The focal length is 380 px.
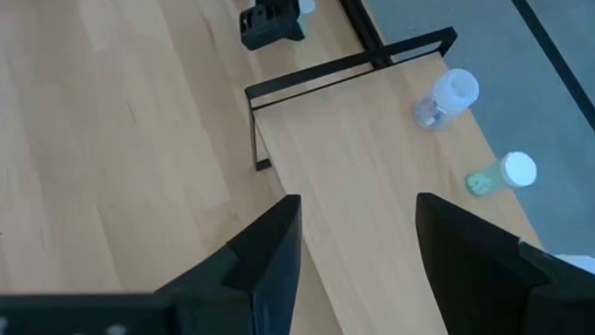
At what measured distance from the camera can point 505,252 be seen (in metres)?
0.071

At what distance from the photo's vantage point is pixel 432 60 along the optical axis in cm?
36.2

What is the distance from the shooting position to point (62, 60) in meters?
0.475

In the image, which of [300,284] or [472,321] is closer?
[472,321]

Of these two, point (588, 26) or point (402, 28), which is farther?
point (588, 26)

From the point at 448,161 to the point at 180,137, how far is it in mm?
307

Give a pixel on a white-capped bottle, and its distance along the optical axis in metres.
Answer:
[449, 94], 0.292 metres

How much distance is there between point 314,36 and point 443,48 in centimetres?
21.5

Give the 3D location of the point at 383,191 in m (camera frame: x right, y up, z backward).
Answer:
(0.075, -0.020, -0.325)

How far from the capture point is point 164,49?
19.42 inches

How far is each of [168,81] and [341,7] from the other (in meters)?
0.263

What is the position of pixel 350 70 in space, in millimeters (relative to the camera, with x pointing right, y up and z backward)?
(66, 118, -455)

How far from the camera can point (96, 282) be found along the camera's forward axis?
1.376ft

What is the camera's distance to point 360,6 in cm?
52.5

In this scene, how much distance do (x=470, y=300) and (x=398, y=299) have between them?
0.810 feet

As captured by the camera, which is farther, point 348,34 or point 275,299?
point 348,34

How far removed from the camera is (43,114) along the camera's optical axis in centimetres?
45.7

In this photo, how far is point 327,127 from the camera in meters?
0.335
